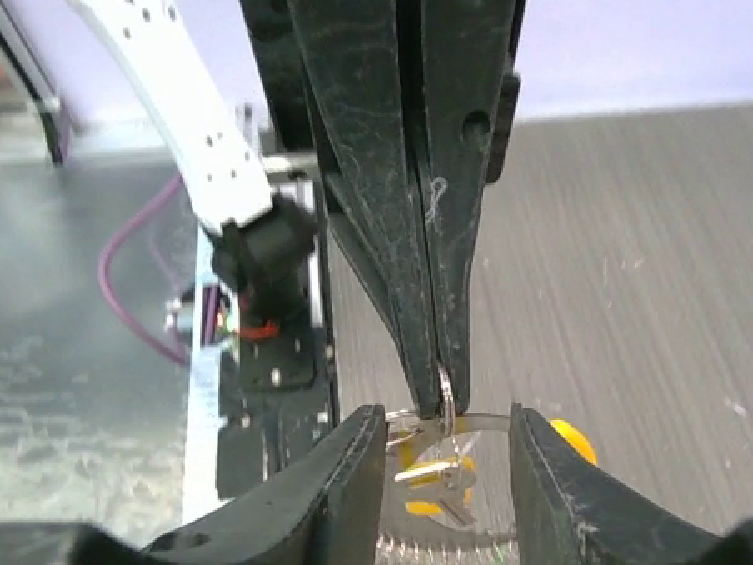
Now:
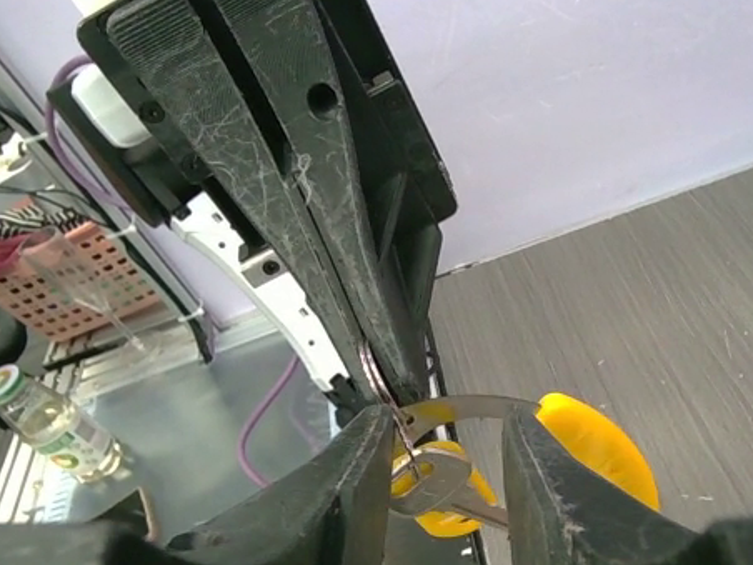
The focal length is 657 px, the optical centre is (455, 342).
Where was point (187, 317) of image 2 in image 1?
[38, 105]
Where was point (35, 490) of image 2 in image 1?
out of view
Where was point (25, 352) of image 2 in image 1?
out of view
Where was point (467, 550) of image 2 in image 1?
[323, 416]
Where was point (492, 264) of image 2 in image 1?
hidden
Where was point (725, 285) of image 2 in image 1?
[615, 216]
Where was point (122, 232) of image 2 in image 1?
out of view
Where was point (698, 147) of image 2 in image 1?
[622, 74]
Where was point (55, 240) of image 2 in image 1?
out of view
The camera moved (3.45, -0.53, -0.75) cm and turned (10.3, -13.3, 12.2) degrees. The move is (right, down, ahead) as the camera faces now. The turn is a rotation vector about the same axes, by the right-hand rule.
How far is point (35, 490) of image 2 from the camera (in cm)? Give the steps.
In image 1: out of view, so can't triangulate
Estimated depth ≈ 80.7 cm
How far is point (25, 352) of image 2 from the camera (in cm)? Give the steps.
In image 1: out of view, so can't triangulate
Estimated depth ≈ 140.2 cm
